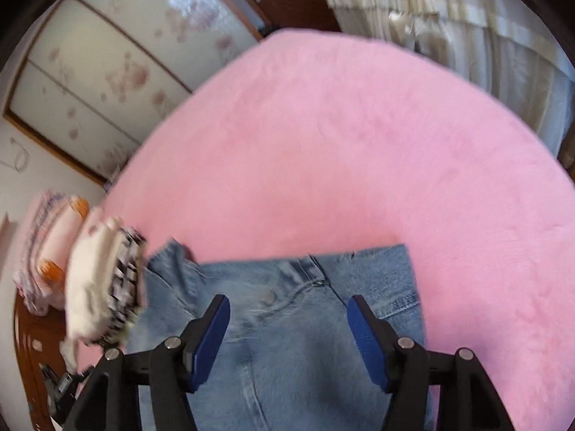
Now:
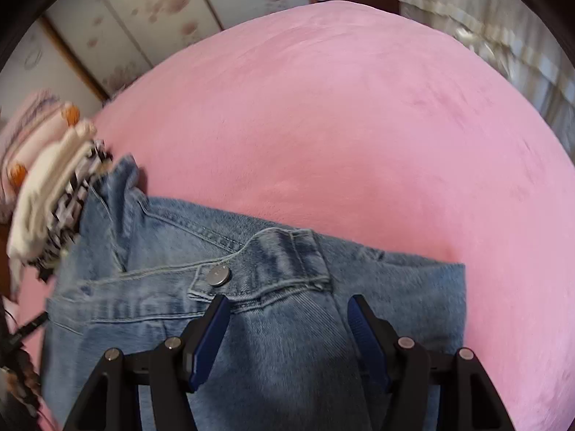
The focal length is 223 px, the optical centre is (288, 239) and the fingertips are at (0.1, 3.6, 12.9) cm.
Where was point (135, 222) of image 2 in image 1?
[198, 284]
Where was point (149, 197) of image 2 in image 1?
[200, 264]
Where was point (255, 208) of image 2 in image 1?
[276, 253]
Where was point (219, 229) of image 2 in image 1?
[258, 271]
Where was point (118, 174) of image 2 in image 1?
[170, 254]
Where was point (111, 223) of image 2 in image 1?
[174, 290]
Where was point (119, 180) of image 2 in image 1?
[172, 258]
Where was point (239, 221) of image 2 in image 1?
[269, 264]
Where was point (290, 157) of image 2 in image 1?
[287, 211]
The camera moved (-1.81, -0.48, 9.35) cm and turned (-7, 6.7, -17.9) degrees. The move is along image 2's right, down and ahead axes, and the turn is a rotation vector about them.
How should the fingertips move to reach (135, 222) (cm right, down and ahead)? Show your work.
In image 1: (198, 284)
Lens distortion: too large to triangulate
Estimated depth ≈ 17.5 cm
Right of the camera ≈ -14.5 cm
Down from the camera ≈ -1.6 cm
From the fingertips = (right, down, depth) - fingertips = (-14.5, -1.6, 17.5) - (0.1, 3.6, 12.9) = (-14.6, -5.2, 4.6) cm
Between the fingers? no
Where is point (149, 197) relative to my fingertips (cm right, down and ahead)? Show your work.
In image 1: (200, 264)
Lens distortion: too large to triangulate
Estimated depth ≈ 18.3 cm
Right of the camera ≈ -13.4 cm
Down from the camera ≈ -4.1 cm
From the fingertips = (right, down, depth) - fingertips = (-13.4, -4.1, 18.3) - (0.1, 3.6, 12.9) = (-13.5, -7.7, 5.4) cm
Between the fingers? no
